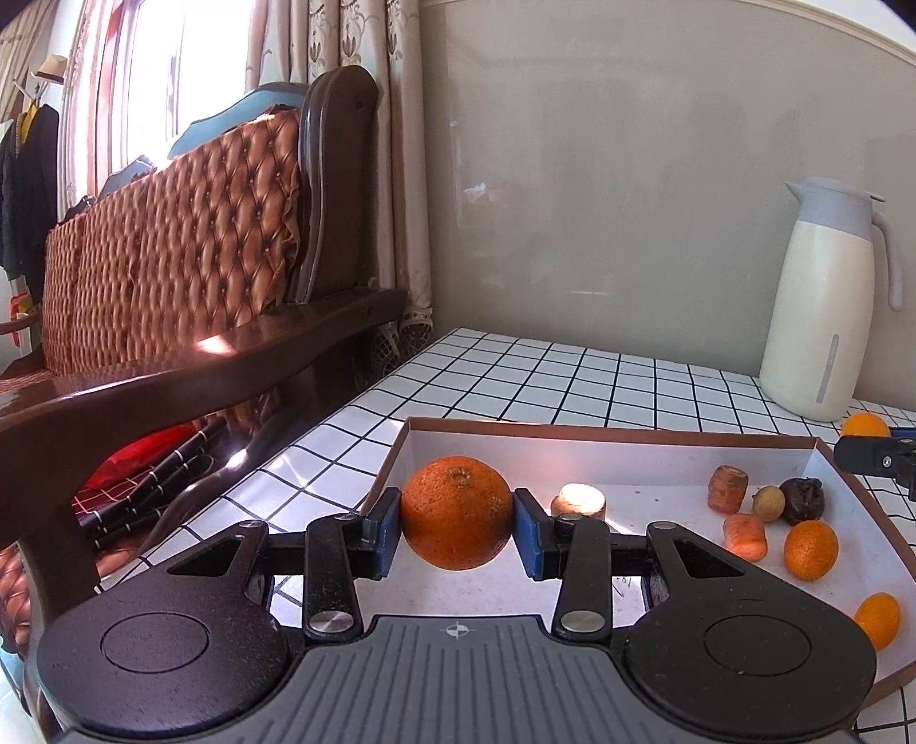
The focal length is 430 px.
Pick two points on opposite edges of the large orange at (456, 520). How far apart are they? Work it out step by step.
Physical span: about 3.7 cm
Endpoints: (456, 456), (456, 569)
Span in pixels = 569 - 456 = 113 px
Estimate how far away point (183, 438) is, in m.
0.491
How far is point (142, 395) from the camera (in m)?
0.251
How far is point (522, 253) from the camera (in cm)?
57.3
